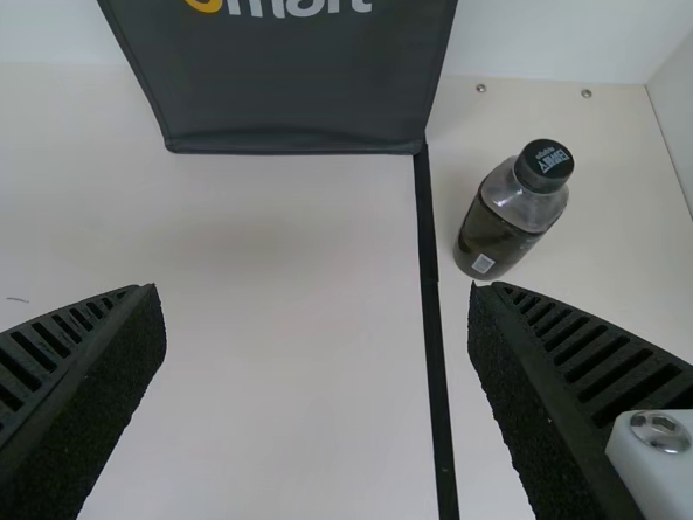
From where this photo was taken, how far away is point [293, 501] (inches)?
The depth is 15.0 in.
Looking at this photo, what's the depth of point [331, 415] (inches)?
I'd estimate 16.2 in.
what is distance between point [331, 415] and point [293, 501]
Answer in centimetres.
About 7.7 cm apart.
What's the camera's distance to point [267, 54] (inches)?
Roughly 15.9 in from the viewpoint.
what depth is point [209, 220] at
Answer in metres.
0.494 m from the camera.
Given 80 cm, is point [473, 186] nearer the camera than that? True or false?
true
